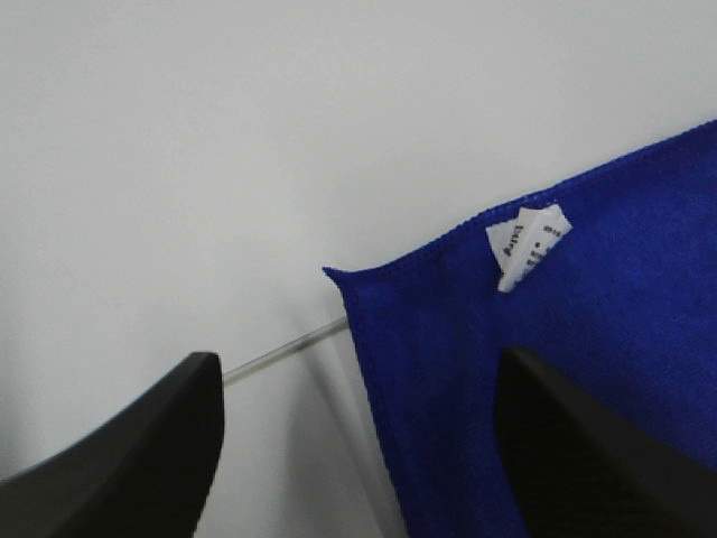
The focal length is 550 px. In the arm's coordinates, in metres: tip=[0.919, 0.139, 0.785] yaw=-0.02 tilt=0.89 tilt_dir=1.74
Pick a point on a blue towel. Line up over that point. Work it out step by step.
Blue towel: pixel (616, 307)
Going straight down, the gripper lands at: (388, 429)
Error right in the image ≈ 0.070 m
Error up in the image ≈ 0.034 m
Image right, in the arm's axes = (cos(yaw), sin(yaw)) = (cos(-0.02), sin(-0.02)) = (1.000, -0.020)
Image up, in the arm's axes = (-sin(yaw), cos(yaw)) = (0.020, 1.000)
Move = error right × image right + error up × image up = 0.070 × (1.000, -0.020) + 0.034 × (0.020, 1.000) = (0.071, 0.033) m
Target = tip + move = (0.919, 0.139) + (0.071, 0.033) = (0.990, 0.172) m
Length of the move = √(0.071² + 0.033²) = 0.078 m
Lined up before the move (within 0.02 m)? 0.078 ≥ 0.02, so no
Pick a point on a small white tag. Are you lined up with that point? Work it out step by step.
Small white tag: pixel (521, 240)
Going straight down, the gripper lands at: (388, 429)
Error right in the image ≈ 0.044 m
Error up in the image ≈ 0.052 m
Image right, in the arm's axes = (cos(yaw), sin(yaw)) = (cos(-0.02), sin(-0.02)) = (1.000, -0.020)
Image up, in the arm's axes = (-sin(yaw), cos(yaw)) = (0.020, 1.000)
Move = error right × image right + error up × image up = 0.044 × (1.000, -0.020) + 0.052 × (0.020, 1.000) = (0.045, 0.051) m
Target = tip + move = (0.919, 0.139) + (0.045, 0.051) = (0.964, 0.190) m
Length of the move = √(0.045² + 0.051²) = 0.068 m
Lined up (within 0.02 m)? 0.068 ≥ 0.02, so no
